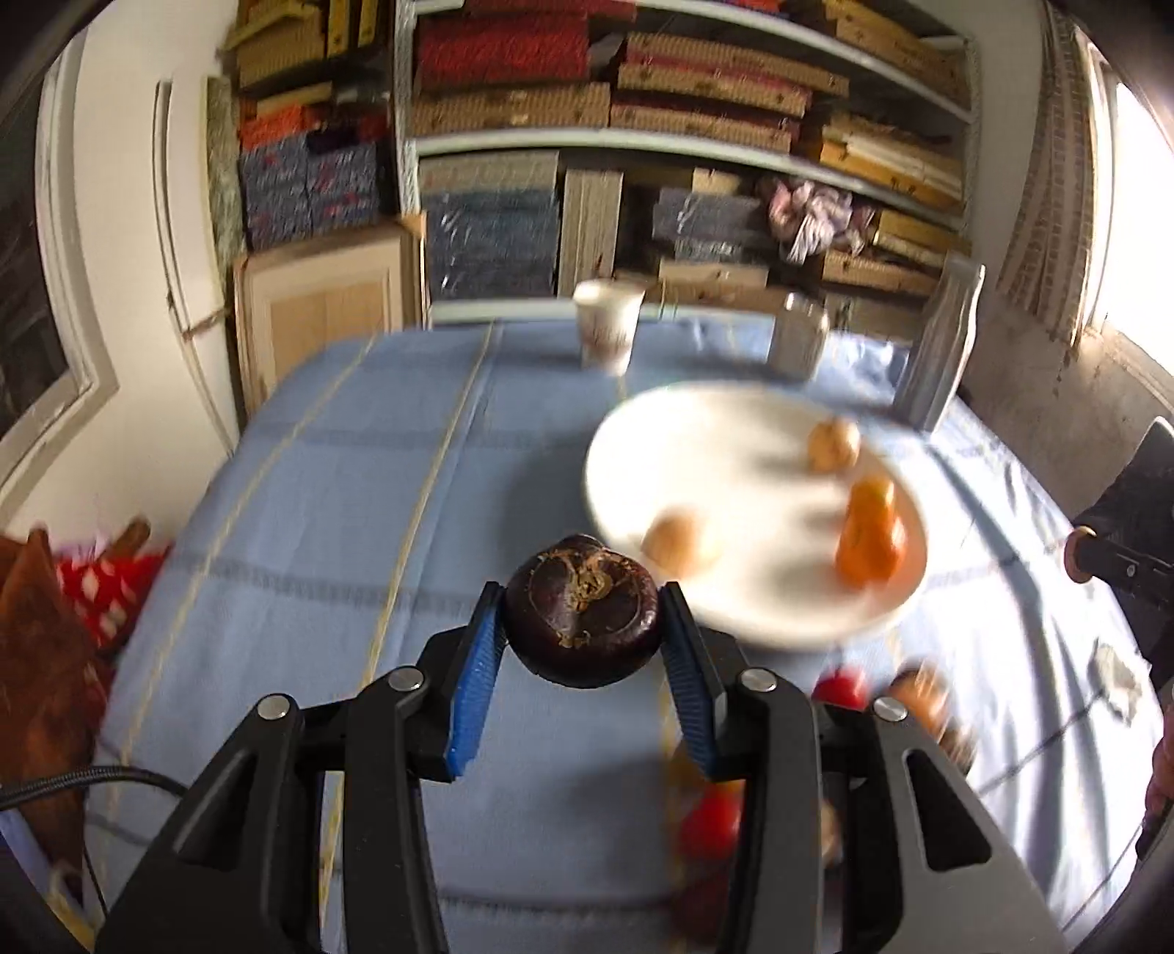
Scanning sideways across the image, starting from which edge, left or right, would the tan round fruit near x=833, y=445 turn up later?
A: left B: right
A
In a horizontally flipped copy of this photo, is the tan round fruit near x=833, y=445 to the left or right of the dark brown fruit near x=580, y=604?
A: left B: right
A
